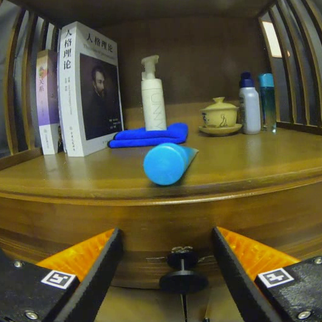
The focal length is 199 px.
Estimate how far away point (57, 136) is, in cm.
34.1
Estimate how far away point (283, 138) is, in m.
0.296
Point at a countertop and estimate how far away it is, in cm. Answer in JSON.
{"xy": [257, 161], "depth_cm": 19.1}
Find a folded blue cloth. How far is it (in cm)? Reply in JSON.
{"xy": [151, 136], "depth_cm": 34.3}
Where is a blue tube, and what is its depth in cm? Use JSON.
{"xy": [168, 162], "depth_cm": 14.6}
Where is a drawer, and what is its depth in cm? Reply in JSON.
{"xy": [190, 231], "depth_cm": 13.9}
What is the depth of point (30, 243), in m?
0.154
